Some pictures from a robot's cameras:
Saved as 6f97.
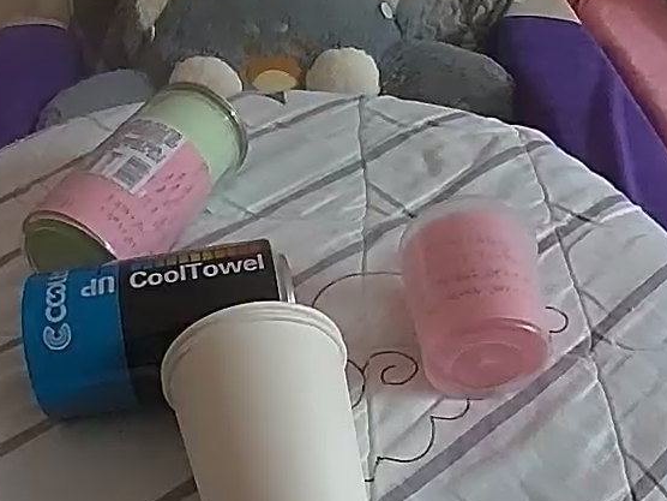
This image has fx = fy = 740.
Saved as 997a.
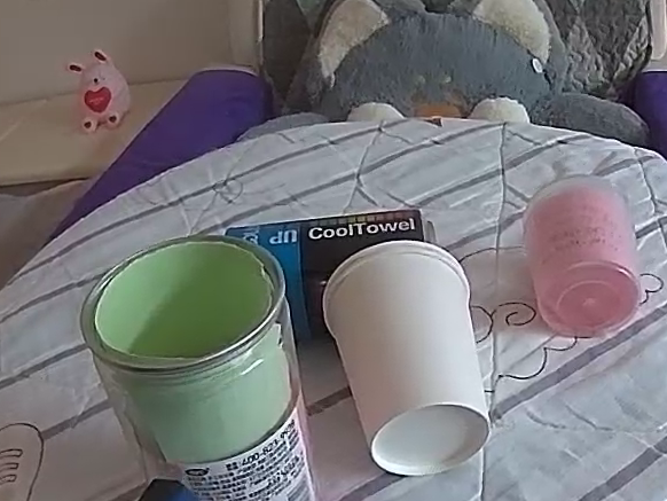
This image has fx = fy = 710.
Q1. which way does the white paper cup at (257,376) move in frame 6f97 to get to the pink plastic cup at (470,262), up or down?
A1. up

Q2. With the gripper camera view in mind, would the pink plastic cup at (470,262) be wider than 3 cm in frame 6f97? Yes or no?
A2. Yes.

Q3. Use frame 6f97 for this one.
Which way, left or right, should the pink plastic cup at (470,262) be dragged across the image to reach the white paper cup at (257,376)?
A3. left

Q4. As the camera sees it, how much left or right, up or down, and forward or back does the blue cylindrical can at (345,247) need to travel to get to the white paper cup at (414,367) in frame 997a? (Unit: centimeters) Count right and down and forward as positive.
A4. 3.7, 5.7, -6.3

